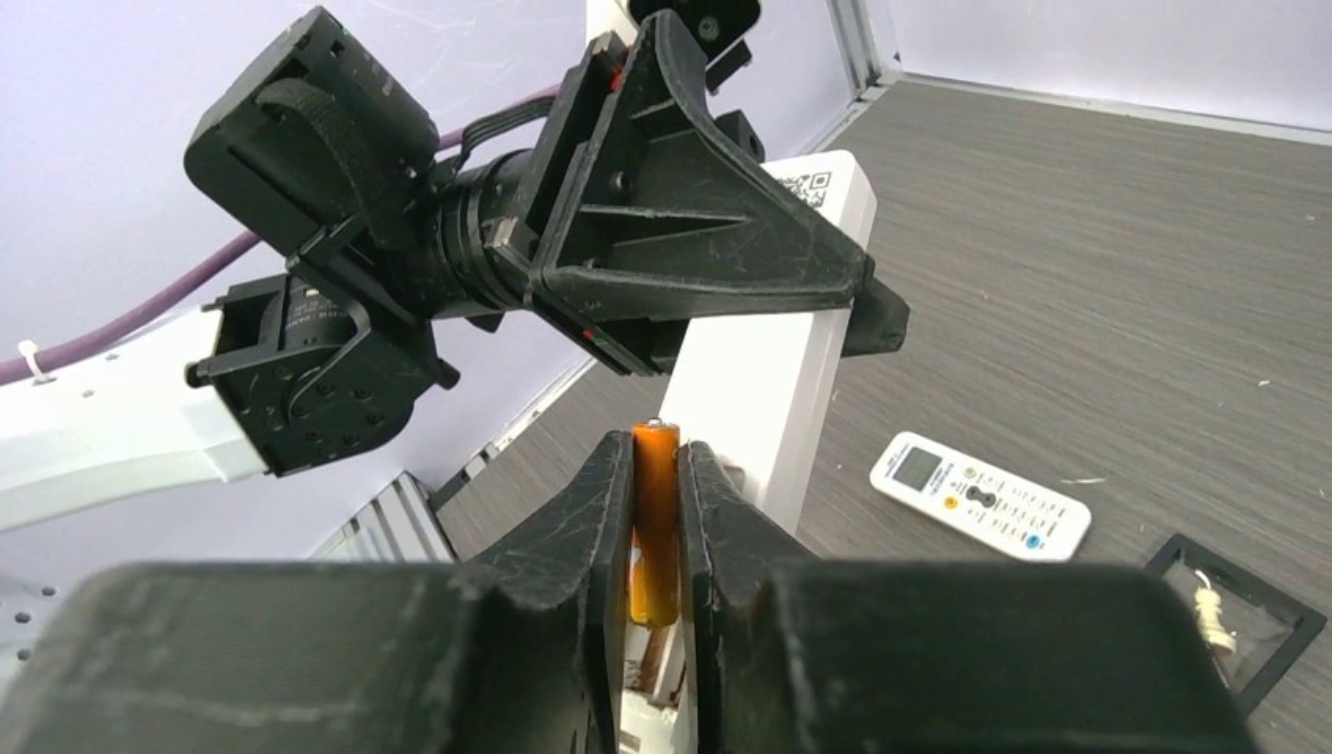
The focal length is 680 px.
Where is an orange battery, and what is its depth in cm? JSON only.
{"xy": [655, 534], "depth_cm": 13.3}
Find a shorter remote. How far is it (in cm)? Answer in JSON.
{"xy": [980, 497], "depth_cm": 43.1}
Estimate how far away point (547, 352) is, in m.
0.77
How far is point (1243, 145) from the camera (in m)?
0.53
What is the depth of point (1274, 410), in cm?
40.8
